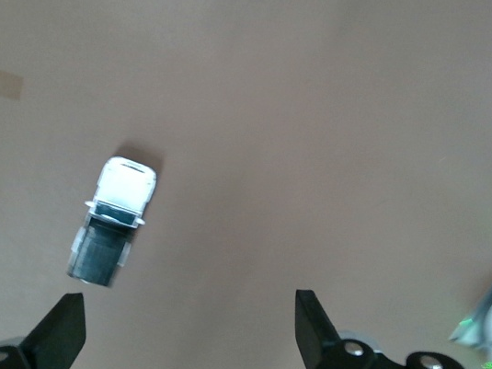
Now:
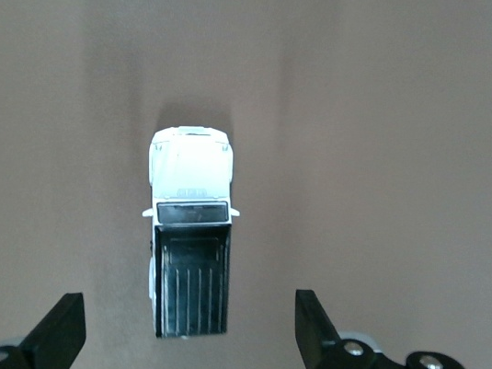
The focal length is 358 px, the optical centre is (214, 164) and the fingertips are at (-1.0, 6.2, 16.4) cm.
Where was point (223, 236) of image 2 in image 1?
[127, 233]
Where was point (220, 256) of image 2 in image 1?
[122, 243]
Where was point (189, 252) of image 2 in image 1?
[105, 235]
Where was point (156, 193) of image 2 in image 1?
[99, 194]
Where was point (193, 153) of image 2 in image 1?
[129, 179]
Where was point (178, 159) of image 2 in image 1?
[119, 180]
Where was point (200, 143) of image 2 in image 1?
[135, 175]
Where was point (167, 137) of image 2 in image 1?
[117, 164]
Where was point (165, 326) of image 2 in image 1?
[76, 271]
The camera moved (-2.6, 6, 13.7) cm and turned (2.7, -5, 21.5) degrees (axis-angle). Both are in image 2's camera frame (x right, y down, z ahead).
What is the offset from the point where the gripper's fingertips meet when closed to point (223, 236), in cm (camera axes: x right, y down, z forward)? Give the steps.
Same point in image 1: (127, 233)
Lens distortion: small
With the camera's turn undone = (127, 233) rotated by (-2.7, 5, -21.5) degrees = (192, 271)
Shift in y = 271 - 236 = 35 px
Pixels from centre = 271 - 164 = 107 px
Depth = (focal length · move down - pixels from centre · move ahead) / shift = (358 · 6 - 107 · 13.7) / 35 = (2148 - 1465.9) / 35 = 682.1 / 35 = 19.5 cm
Right of the camera = (x - centre x) · depth / focal length = (223 - 214) · 19.5 / 358 = 0.5 cm
Down from the camera = (y - centre y) · depth / focal length = (236 - 164) · 19.5 / 358 = 3.9 cm
Offset = (right, down, depth) - fingertips = (0.5, 3.9, 19.5) - (-1.0, 6.2, 16.4) = (1.5, -2.3, 3.1) cm
Would the fingertips close on that exact spot? no
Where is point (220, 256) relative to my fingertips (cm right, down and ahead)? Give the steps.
Same point in image 1: (122, 243)
Lens distortion: small
With the camera's turn undone = (122, 243) rotated by (-2.7, 5, -21.5) degrees = (191, 282)
Shift in x = 191 - 220 = -29 px
Pixels from centre = 191 - 214 = -23 px
Depth = (focal length · move right - pixels from centre · move ahead) / shift = (358 · (-2.6) - (-23) · 13.7) / (-29) = (-930.8 - (-315.1)) / (-29) = -615.7 / (-29) = 21.2 cm
Right of the camera = (x - centre x) · depth / focal length = (220 - 214) · 21.2 / 358 = 0.4 cm
Down from the camera = (y - centre y) · depth / focal length = (256 - 164) · 21.2 / 358 = 5.4 cm
Offset = (right, down, depth) - fingertips = (0.4, 5.4, 21.2) - (-1.0, 6.2, 16.4) = (1.4, -0.8, 4.8) cm
Would the fingertips close on that exact spot? no
